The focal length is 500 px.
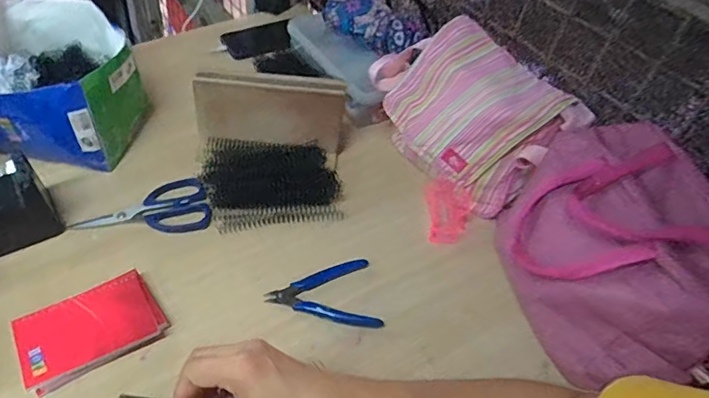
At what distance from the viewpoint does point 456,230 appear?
2.192 feet

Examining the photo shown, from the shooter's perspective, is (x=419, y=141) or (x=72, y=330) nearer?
(x=72, y=330)

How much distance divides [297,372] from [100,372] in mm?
265

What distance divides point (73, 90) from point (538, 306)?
0.573 meters

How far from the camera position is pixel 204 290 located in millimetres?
560

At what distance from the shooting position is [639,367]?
52.2 cm

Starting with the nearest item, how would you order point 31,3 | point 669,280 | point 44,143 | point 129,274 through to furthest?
1. point 669,280
2. point 129,274
3. point 44,143
4. point 31,3

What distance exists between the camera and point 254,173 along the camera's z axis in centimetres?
67.0

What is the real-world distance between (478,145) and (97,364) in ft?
1.650

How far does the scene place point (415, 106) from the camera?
2.288ft

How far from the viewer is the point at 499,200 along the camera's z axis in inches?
26.92

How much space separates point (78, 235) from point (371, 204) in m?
0.379

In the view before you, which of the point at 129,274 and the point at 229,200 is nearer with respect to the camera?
the point at 129,274

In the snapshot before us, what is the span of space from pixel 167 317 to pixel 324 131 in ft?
1.088

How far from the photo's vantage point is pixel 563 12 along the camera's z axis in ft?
2.168

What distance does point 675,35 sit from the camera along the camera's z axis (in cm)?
59.2

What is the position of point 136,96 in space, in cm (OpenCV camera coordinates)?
(-31.7, -14.9, 69.4)

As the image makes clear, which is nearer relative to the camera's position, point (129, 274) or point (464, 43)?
point (129, 274)

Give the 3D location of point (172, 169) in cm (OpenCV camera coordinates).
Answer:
(-26.5, -4.2, 69.7)

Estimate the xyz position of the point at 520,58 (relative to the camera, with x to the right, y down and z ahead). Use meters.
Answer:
(0.218, -0.189, 0.731)

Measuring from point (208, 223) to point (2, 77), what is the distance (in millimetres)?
366

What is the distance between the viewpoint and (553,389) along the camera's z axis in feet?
1.393

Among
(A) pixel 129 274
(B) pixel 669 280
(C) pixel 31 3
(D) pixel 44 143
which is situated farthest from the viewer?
(C) pixel 31 3
